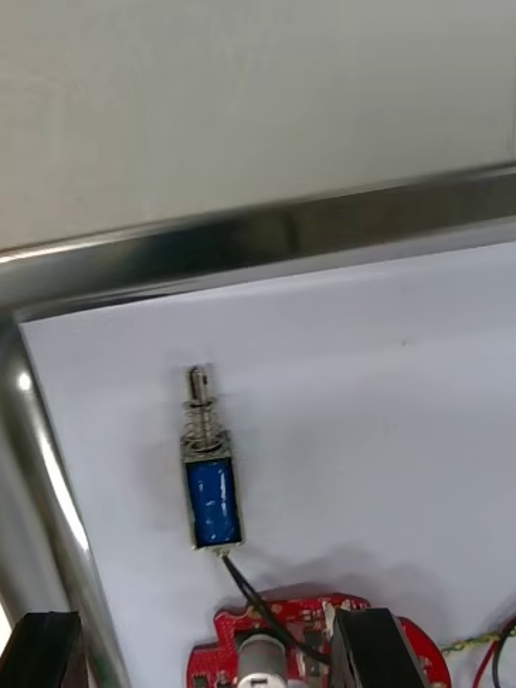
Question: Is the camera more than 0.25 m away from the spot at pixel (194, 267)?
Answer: no

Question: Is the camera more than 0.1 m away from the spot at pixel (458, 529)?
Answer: yes

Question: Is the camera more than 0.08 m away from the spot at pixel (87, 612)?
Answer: yes

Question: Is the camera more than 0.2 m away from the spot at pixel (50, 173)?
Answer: no

